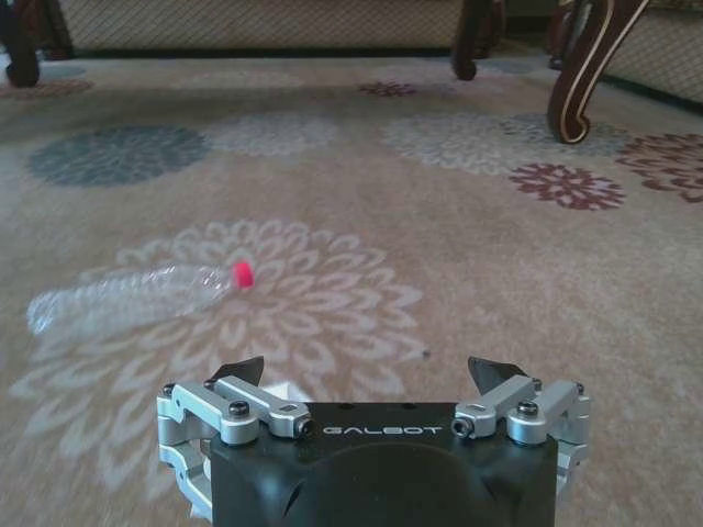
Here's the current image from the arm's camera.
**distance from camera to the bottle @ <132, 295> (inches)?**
18.6

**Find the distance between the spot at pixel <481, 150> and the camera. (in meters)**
0.968

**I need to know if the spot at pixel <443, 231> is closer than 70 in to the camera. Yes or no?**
yes

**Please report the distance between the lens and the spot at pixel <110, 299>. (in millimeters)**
464

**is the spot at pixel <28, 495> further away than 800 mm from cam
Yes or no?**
no

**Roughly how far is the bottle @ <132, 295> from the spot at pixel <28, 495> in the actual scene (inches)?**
8.0

